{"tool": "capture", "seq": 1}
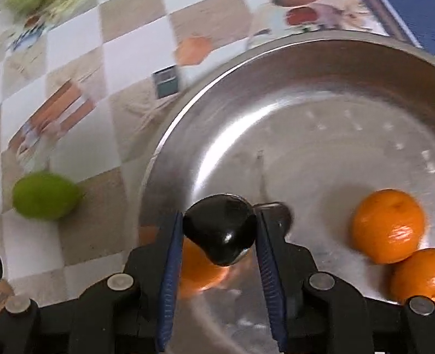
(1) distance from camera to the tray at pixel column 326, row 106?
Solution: 20.5 cm
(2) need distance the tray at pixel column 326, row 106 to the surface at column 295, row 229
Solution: 8.1 cm
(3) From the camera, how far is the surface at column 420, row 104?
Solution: 18.1 cm
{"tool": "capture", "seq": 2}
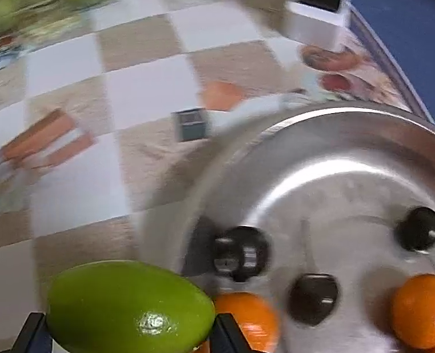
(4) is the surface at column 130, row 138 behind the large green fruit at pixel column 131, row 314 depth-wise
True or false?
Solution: true
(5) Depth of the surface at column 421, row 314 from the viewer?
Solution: 14.6 cm
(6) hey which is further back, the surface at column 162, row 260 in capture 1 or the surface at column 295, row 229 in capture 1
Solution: the surface at column 295, row 229 in capture 1
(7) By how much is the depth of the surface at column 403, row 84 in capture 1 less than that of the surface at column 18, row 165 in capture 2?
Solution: 3.9 cm
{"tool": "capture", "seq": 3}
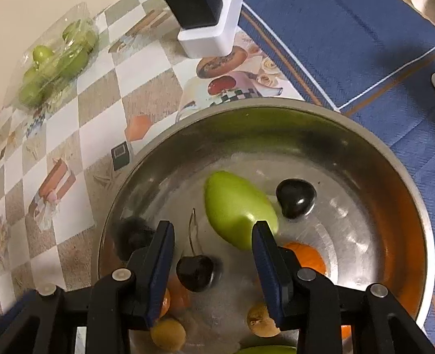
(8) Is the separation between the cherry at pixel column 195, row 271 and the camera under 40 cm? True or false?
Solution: true
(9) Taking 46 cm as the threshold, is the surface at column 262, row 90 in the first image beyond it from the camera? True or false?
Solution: false
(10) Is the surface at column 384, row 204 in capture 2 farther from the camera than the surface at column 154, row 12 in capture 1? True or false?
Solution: false
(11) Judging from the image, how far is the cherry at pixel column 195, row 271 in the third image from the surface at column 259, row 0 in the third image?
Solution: 28.8 cm
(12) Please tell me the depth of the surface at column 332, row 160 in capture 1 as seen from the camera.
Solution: 19.9 cm
